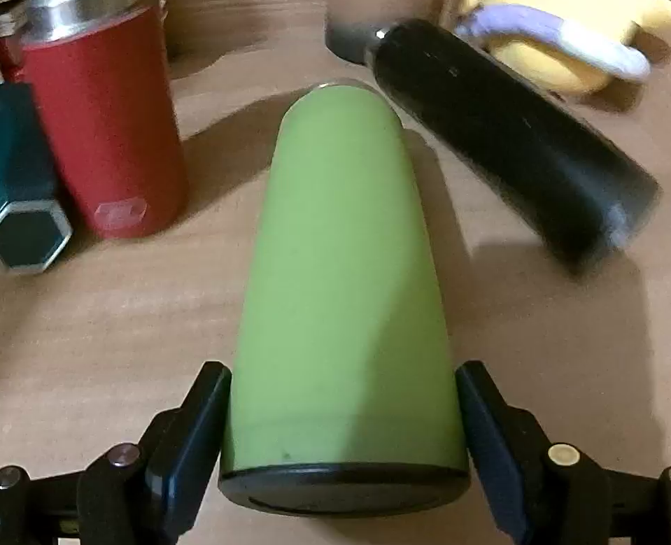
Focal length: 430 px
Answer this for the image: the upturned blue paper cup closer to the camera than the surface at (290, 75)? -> Not in frame
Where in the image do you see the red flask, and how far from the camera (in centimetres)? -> (108, 117), 14.3cm
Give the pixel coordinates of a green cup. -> (337, 286)
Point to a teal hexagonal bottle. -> (9, 187)
